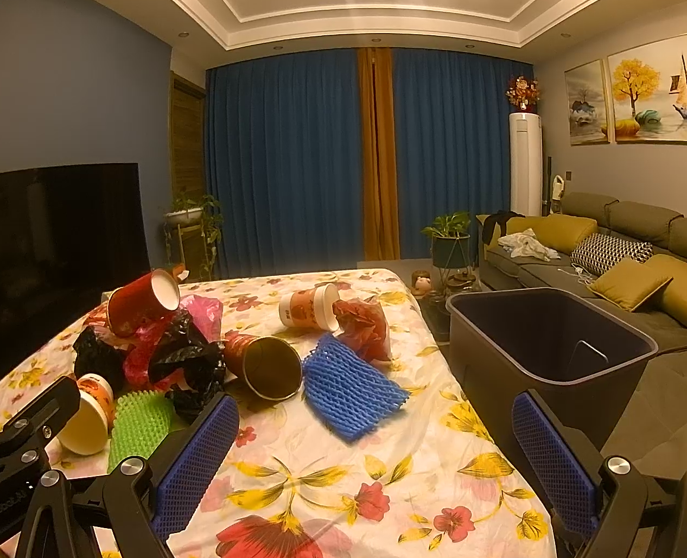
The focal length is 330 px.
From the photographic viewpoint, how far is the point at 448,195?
129.69 inches

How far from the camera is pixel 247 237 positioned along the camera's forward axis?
135.72 inches

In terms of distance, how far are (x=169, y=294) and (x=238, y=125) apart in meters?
3.343

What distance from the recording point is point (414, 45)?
2.806 m

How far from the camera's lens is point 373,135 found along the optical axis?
3.165m

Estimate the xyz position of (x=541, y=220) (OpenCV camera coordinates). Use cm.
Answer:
(172.3, -55.0, 254.9)

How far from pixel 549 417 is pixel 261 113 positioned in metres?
3.637

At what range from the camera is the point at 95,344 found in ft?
1.141

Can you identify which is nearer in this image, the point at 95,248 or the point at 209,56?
the point at 95,248

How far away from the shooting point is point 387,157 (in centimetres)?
321.5

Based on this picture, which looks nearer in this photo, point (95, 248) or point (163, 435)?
point (163, 435)

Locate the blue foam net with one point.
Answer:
(351, 385)

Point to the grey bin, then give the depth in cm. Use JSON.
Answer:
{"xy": [548, 340], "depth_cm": 45.0}

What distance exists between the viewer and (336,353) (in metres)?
0.380

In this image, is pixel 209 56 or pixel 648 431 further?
pixel 209 56

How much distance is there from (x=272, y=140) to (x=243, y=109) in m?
0.501

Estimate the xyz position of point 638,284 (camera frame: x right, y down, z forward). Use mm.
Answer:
(1467, -8, 1199)

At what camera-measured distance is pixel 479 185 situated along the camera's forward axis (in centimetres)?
324.4

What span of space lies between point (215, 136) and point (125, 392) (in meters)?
3.452
